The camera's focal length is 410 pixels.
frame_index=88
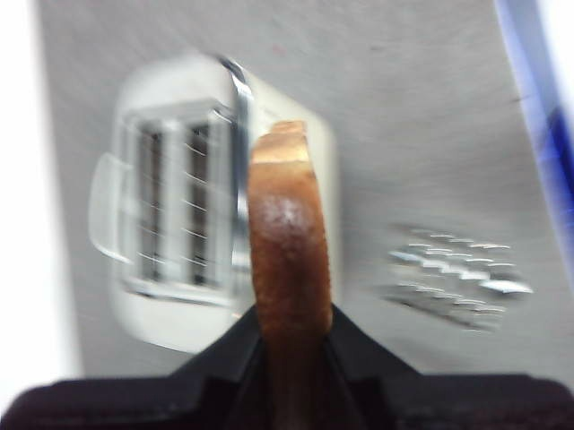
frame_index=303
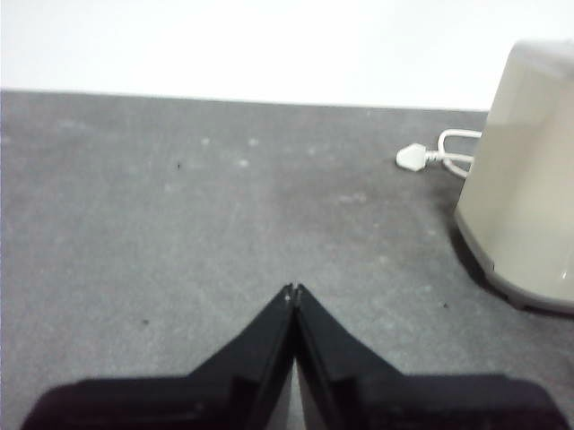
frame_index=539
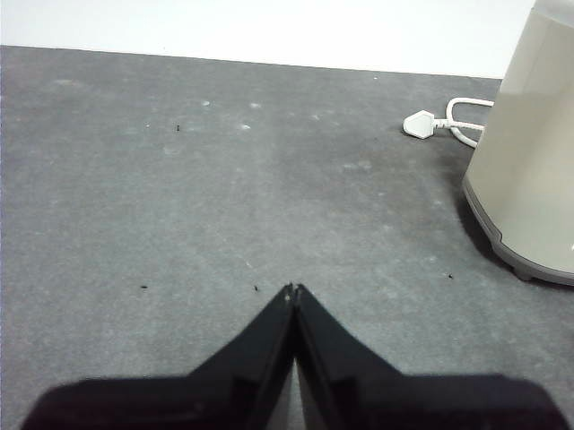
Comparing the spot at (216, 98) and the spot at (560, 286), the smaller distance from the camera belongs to the spot at (560, 286).
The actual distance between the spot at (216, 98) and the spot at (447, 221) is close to 33.8 cm.
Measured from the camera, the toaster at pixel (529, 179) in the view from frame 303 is 27.9 cm away.
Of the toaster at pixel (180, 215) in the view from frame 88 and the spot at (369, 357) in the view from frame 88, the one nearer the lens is the spot at (369, 357) in the view from frame 88.
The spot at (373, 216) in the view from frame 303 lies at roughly 41.6 cm from the camera.
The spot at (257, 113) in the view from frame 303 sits 66.0 cm from the camera.
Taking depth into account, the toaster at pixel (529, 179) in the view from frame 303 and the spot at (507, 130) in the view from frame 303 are 4.8 cm apart.
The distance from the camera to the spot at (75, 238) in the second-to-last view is 34.0 cm.
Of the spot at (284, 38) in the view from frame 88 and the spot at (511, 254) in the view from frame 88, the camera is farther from the spot at (284, 38) in the view from frame 88.
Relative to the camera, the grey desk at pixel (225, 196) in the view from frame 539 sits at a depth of 35.8 cm.
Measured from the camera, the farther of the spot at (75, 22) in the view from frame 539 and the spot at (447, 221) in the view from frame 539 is the spot at (75, 22) in the view from frame 539.
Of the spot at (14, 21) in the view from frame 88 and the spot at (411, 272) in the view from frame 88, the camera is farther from the spot at (14, 21) in the view from frame 88.
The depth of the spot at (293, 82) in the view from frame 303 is 71.1 cm.
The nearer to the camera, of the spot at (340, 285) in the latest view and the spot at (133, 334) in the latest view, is the spot at (133, 334) in the latest view.
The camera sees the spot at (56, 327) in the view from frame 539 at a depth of 23.4 cm.
